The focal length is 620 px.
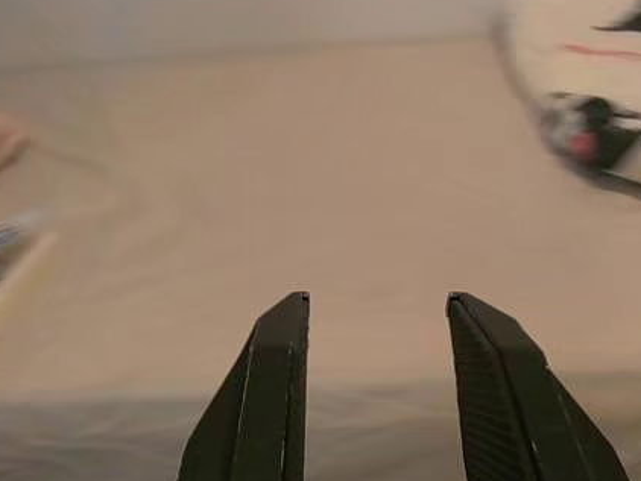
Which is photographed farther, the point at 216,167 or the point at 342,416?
the point at 216,167

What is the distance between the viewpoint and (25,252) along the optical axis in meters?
0.773

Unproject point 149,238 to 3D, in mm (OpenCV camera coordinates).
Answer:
(-211, -2, 763)

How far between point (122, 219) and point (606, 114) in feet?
2.008

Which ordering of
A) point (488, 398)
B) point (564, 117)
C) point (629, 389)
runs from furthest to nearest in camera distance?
point (564, 117) → point (629, 389) → point (488, 398)

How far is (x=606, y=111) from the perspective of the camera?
0.722 metres

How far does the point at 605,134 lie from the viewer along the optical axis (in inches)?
26.94

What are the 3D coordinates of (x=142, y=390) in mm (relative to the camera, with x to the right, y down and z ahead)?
(-159, 134, 550)

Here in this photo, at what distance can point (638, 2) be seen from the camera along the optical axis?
1012mm

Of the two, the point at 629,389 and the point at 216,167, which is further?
the point at 216,167

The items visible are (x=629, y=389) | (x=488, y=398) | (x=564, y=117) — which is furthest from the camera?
(x=564, y=117)

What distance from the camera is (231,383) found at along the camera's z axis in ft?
0.273

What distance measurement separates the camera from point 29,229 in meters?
0.809

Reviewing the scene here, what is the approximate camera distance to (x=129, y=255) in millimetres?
740

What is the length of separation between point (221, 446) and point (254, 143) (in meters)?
0.863

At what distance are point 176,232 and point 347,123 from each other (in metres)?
0.318

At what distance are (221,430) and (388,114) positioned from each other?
2.902ft

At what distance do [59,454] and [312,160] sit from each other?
47.3 centimetres

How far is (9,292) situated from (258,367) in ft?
2.339

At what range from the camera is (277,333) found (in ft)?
0.304

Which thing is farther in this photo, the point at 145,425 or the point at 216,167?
the point at 216,167

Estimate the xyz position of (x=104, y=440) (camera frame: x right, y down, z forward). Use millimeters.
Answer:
(-200, 185, 569)

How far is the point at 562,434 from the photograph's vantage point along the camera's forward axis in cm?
7.4
